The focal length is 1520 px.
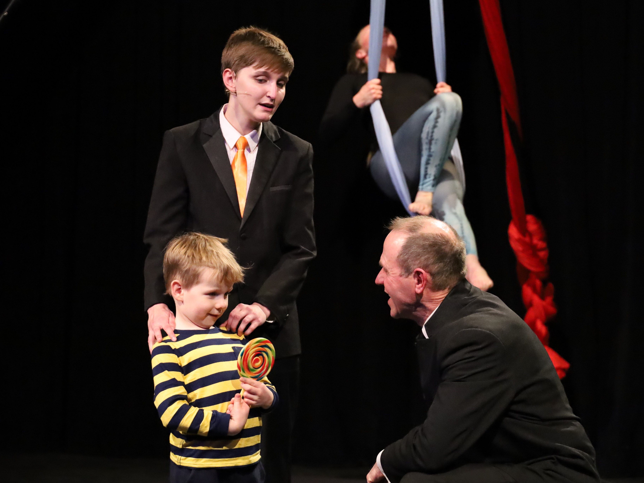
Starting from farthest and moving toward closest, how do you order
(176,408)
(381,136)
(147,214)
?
(147,214) > (381,136) > (176,408)

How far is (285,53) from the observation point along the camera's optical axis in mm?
4423

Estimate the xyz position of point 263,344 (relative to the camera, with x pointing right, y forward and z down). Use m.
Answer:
(-0.15, 3.82, 0.26)

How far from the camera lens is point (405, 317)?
433 cm

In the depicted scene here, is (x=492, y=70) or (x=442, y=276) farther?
(x=492, y=70)

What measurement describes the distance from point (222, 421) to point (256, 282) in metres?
0.76

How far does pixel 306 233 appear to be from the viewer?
4559 millimetres

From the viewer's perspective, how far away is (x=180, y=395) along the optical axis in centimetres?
369

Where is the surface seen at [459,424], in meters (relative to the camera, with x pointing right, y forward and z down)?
(0.33, 3.69, 0.44)

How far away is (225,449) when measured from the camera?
380 centimetres

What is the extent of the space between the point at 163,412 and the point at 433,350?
749mm

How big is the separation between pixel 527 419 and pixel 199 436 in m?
0.83

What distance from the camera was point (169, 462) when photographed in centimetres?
790

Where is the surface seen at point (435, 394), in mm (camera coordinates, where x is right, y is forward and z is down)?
(303, 4080, 411)

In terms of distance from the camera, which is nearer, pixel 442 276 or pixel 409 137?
pixel 442 276

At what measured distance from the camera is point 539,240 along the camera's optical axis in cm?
714

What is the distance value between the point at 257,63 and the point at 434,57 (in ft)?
10.9

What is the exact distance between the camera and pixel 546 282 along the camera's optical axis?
7297mm

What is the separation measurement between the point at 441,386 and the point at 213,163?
100 cm

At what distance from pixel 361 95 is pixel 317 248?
1.31 m

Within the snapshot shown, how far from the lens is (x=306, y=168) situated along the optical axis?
15.1 feet

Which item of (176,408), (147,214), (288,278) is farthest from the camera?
(147,214)

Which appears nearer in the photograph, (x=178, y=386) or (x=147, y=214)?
(x=178, y=386)
